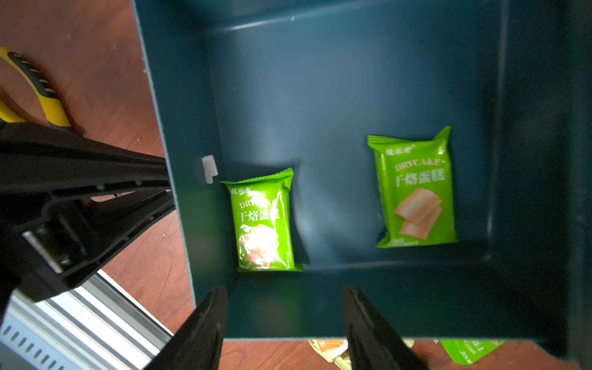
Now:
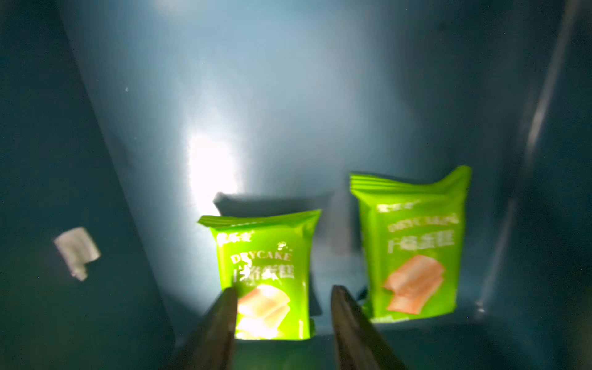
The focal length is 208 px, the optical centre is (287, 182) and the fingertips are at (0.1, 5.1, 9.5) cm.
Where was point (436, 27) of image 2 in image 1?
[417, 41]
